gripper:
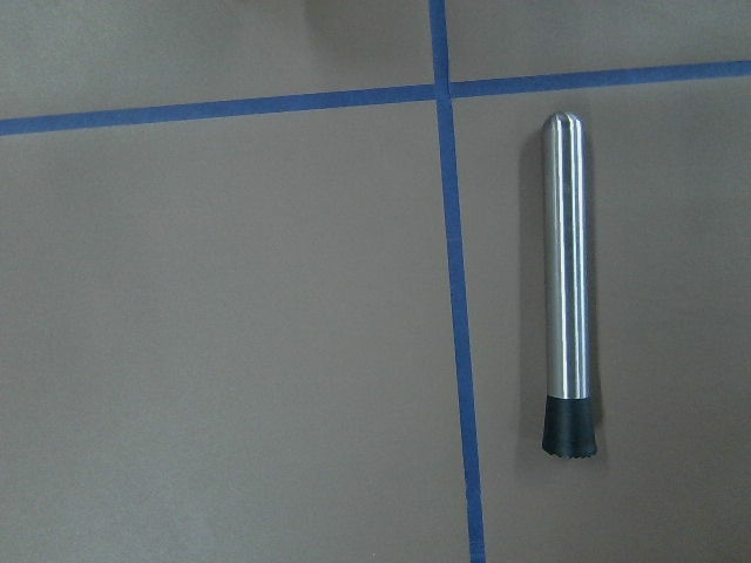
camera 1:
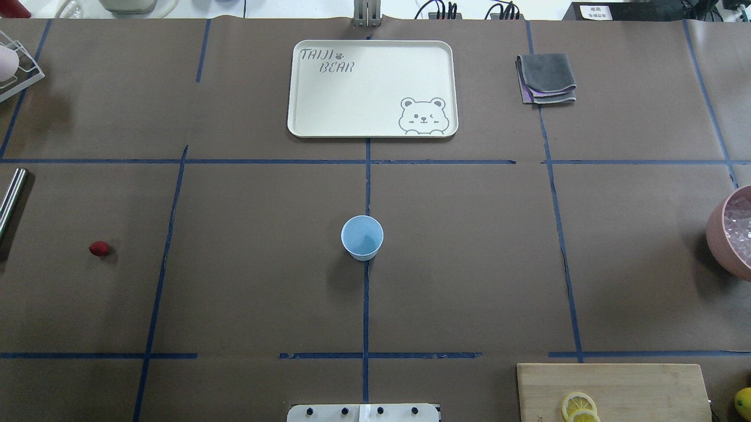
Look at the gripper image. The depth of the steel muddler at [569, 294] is 33.5 centimetres.
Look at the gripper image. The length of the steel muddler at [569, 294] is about 20.9 centimetres.
